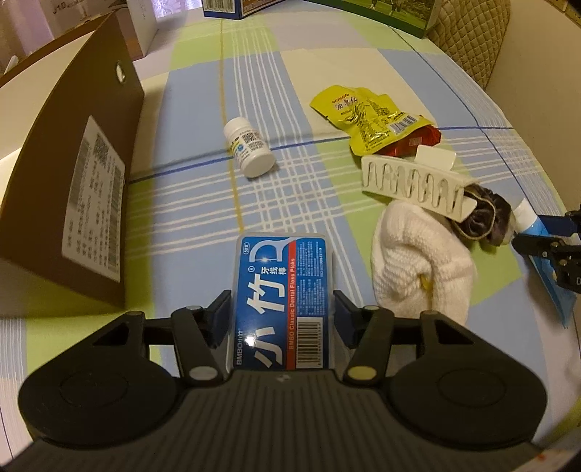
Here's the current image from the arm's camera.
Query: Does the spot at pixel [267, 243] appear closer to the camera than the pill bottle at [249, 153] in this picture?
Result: Yes
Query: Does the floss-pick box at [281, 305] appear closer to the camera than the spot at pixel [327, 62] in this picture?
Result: Yes
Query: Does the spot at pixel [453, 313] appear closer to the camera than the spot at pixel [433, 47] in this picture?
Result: Yes
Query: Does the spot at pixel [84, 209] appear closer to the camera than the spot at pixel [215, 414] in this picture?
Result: No
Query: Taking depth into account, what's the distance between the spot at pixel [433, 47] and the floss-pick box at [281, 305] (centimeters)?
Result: 46
